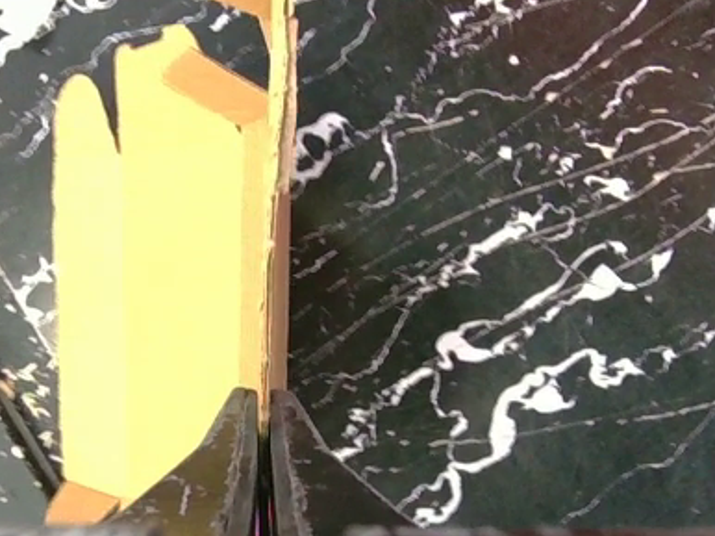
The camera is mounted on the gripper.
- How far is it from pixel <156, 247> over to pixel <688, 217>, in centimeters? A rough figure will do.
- approximately 26 centimeters
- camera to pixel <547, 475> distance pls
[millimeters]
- approximately 356 millimeters
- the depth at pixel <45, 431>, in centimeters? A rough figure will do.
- approximately 38 centimeters
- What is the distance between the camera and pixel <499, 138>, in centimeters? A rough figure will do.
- approximately 38 centimeters
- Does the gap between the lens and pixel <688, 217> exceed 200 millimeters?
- yes
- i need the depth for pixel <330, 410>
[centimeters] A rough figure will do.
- approximately 37 centimeters
